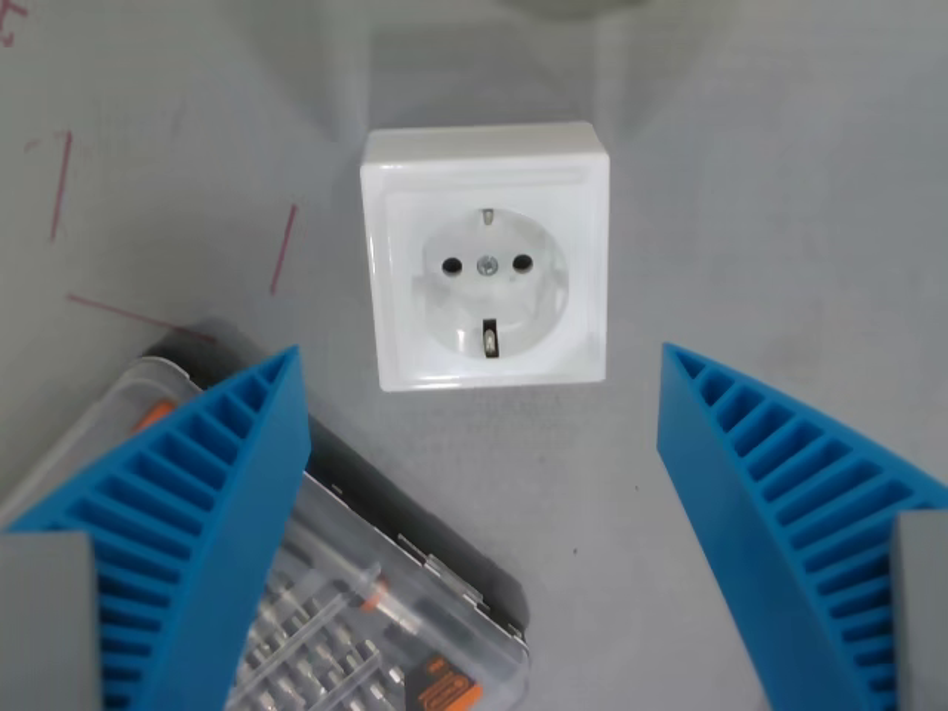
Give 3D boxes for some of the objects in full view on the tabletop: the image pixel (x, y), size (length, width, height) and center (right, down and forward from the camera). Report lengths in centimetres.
- white power socket: [488, 246], [6.1, 5.9, 4.9], [0.3, -3.0, 24.6] cm

